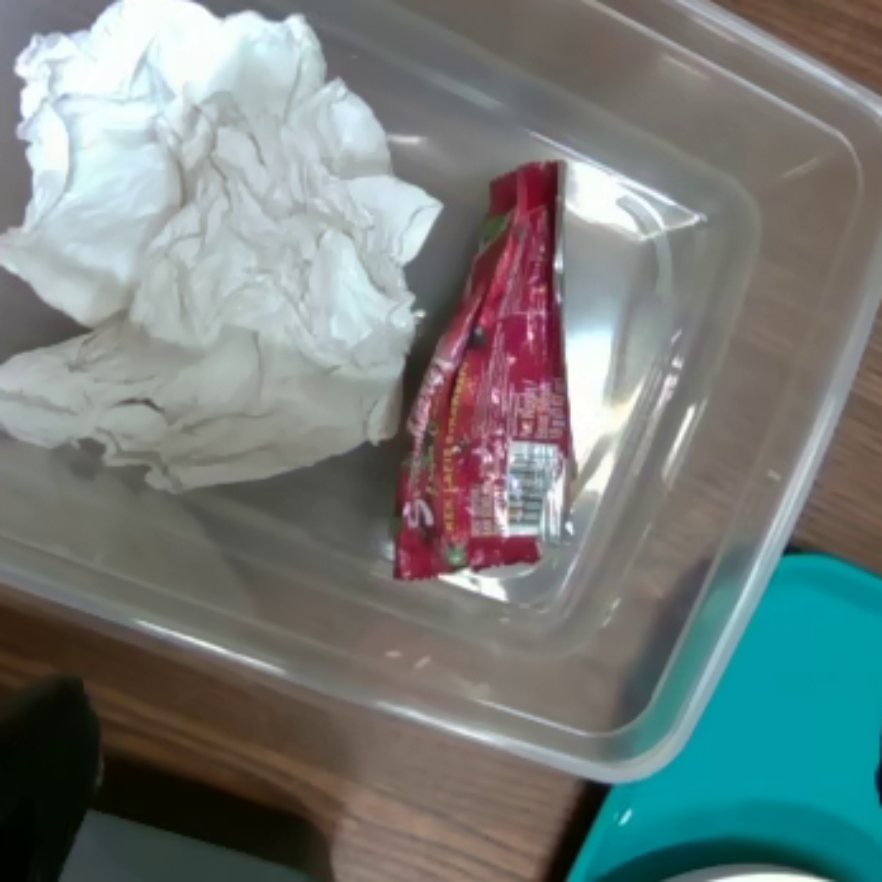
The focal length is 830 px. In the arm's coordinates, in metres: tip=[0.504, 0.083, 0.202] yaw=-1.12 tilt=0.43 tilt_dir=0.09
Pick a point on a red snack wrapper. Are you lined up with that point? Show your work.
Red snack wrapper: pixel (485, 475)
Where the gripper would land: (402, 506)
Error right in the picture ≈ 0.028 m
Error up in the picture ≈ 0.009 m
Picture right, in the arm's axes = (cos(yaw), sin(yaw)) = (cos(-1.12), sin(-1.12)) = (0.436, -0.900)
Picture up, in the arm's axes = (-sin(yaw), cos(yaw)) = (0.900, 0.436)
Move = error right × picture right + error up × picture up = 0.028 × (0.436, -0.900) + 0.009 × (0.900, 0.436) = (0.020, -0.021) m
Goal = tip + move = (0.504, 0.083) + (0.020, -0.021) = (0.524, 0.062) m
Length of the move = √(0.020² + (-0.021)²) = 0.029 m
Lined up (within 0.02 m)? 0.029 ≥ 0.02, so no
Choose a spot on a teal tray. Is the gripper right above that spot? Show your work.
Teal tray: pixel (761, 797)
Where the gripper would land: (402, 506)
Error right in the picture ≈ 0.146 m
Error up in the picture ≈ -0.124 m
Picture right, in the arm's axes = (cos(yaw), sin(yaw)) = (cos(-1.12), sin(-1.12)) = (0.436, -0.900)
Picture up, in the arm's axes = (-sin(yaw), cos(yaw)) = (0.900, 0.436)
Move = error right × picture right + error up × picture up = 0.146 × (0.436, -0.900) + (-0.124) × (0.900, 0.436) = (-0.048, -0.185) m
Goal = tip + move = (0.504, 0.083) + (-0.048, -0.185) = (0.456, -0.102) m
Length of the move = √((-0.048)² + (-0.185)²) = 0.191 m
Lined up (within 0.02 m)? 0.191 ≥ 0.02, so no
